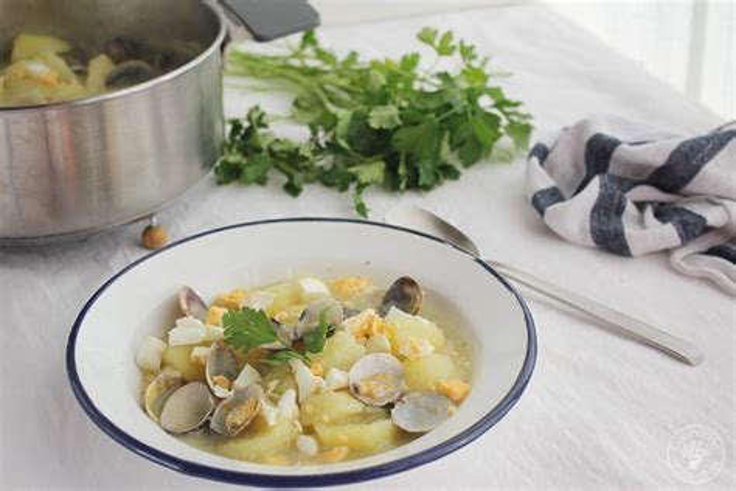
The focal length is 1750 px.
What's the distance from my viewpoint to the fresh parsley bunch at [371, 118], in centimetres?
110.7

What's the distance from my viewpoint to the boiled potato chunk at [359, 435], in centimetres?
82.5

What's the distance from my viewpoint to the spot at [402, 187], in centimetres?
110.1

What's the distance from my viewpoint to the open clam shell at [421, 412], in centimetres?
83.4

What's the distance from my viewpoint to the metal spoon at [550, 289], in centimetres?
97.8

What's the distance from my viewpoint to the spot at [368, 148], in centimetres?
112.3

